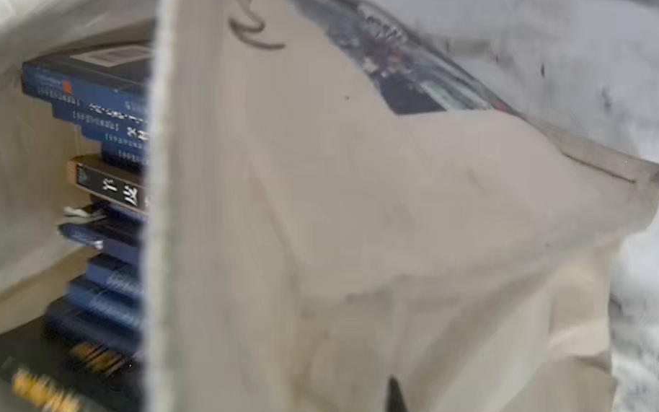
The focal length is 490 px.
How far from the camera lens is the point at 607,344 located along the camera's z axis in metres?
0.26

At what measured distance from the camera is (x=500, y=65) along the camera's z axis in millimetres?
322

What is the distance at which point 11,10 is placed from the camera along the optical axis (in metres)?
0.14

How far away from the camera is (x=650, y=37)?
0.30 metres

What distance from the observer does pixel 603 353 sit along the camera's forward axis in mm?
257

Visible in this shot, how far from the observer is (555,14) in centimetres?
31.9

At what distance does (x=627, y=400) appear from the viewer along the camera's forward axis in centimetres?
26.4
